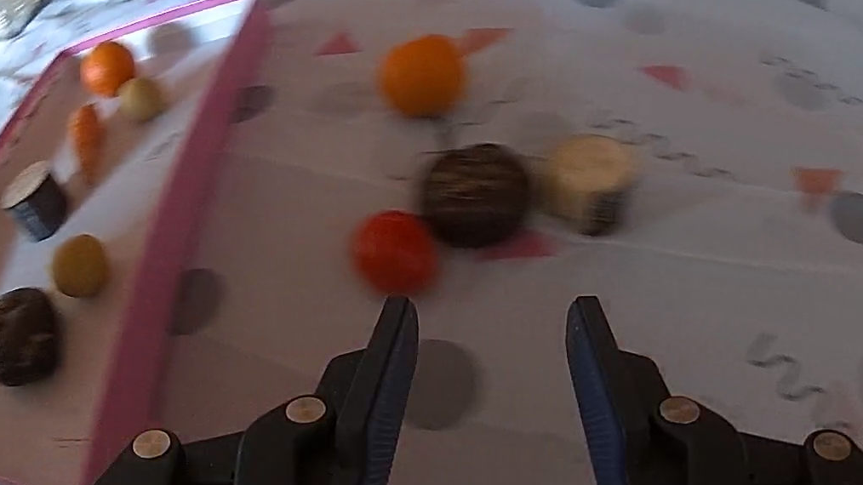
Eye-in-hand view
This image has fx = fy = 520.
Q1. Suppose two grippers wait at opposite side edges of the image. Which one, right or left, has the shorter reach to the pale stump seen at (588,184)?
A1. right

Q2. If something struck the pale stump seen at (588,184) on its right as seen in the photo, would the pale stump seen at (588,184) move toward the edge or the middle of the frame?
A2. the middle

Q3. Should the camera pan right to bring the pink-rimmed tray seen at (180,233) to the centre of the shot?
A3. no

